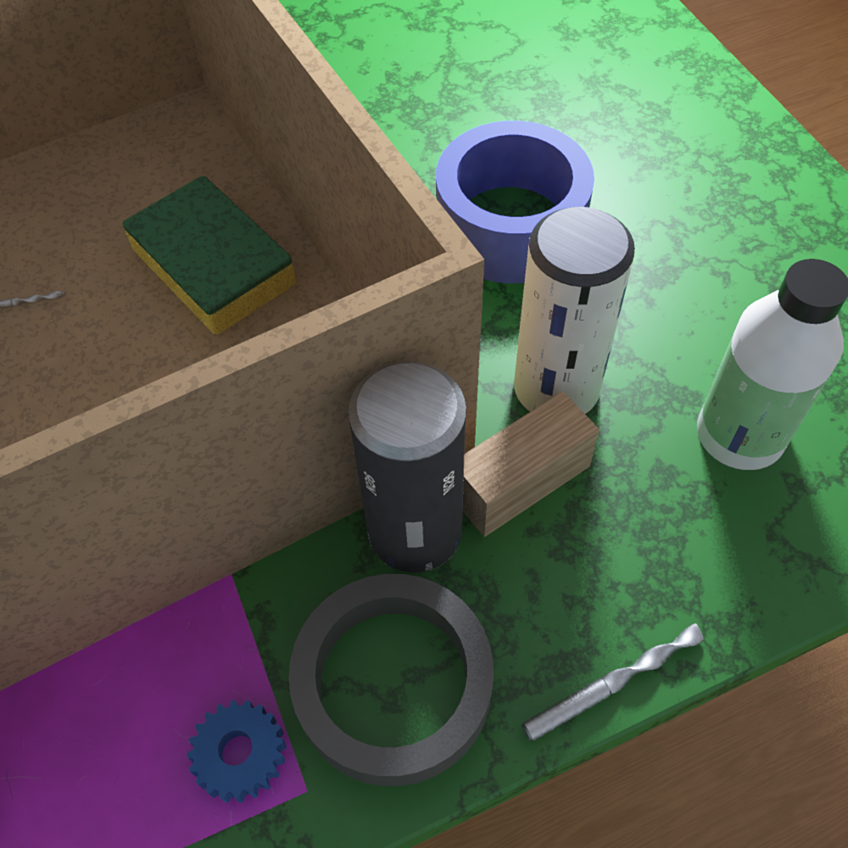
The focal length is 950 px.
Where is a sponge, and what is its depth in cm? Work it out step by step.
Pixel: (210, 253)
Edge pixels: (171, 288), (247, 216)
Span in pixels = √((247 − 171)² + (288 − 216)²) = 105 px
Real span ≈ 7.0 cm
Depth = focal length × real span ÷ span in pixels = 950 × 7.0 ÷ 105 = 63.3 cm
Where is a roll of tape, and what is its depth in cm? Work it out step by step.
Pixel: (367, 606)
Edge pixels: (391, 574), (391, 785)
Span in pixels = 785 − 574 = 211 px
Real span ≈ 10.4 cm
Depth = focal length × real span ÷ span in pixels = 950 × 10.4 ÷ 211 = 46.8 cm
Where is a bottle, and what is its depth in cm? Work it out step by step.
Pixel: (775, 367)
Edge pixels: (732, 336), (821, 389)
Span in pixels = √((821 − 732)² + (389 − 336)²) = 104 px
Real span ≈ 5.2 cm
Depth = focal length × real span ÷ span in pixels = 950 × 5.2 ÷ 104 = 47.5 cm
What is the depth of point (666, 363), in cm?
59.6
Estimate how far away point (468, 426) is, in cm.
53.7
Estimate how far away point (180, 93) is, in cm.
73.6
